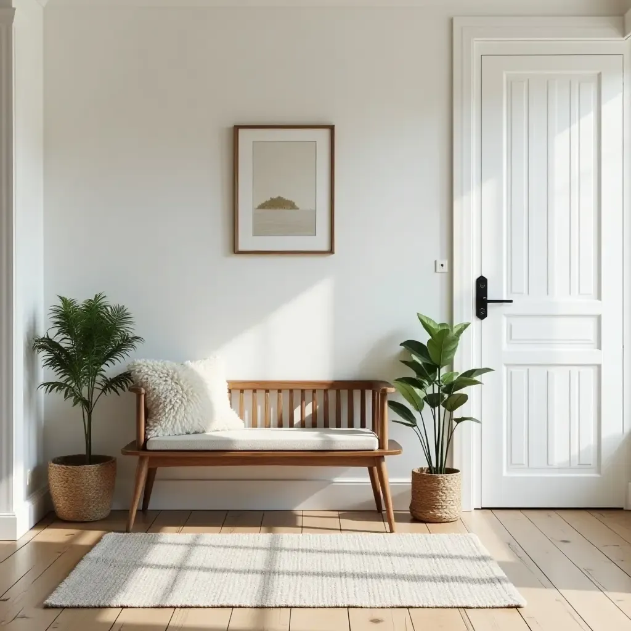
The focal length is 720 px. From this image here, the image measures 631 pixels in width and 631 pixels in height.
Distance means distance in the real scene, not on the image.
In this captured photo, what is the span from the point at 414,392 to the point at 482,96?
160cm

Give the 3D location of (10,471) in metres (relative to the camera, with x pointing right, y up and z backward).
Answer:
(-1.40, -0.72, -3.33)

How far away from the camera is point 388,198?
3.80 metres

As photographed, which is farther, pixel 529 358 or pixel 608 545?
pixel 529 358

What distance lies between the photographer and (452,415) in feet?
12.3

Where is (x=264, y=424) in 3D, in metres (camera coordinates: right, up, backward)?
(-0.27, -0.57, -3.78)

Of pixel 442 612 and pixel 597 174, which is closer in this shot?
pixel 442 612

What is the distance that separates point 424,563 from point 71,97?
2.87 m

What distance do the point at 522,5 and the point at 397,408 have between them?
7.16 feet

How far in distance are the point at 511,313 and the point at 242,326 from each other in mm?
1420

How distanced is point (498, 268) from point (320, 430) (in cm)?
127

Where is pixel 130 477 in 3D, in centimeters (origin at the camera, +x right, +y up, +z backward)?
(-97, -85, -379)

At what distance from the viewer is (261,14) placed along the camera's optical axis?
3.76 meters

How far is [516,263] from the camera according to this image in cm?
382

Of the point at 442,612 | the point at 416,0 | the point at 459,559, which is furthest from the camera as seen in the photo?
the point at 416,0

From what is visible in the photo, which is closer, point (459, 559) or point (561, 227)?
point (459, 559)

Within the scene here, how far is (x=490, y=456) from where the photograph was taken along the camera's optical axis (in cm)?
382

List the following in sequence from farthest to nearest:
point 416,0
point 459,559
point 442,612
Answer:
point 416,0
point 459,559
point 442,612

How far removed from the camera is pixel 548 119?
380 centimetres

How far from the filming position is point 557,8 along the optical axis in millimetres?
3752

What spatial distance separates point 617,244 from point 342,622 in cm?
250

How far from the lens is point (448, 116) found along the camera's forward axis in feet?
12.4

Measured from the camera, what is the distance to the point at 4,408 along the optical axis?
3.33m
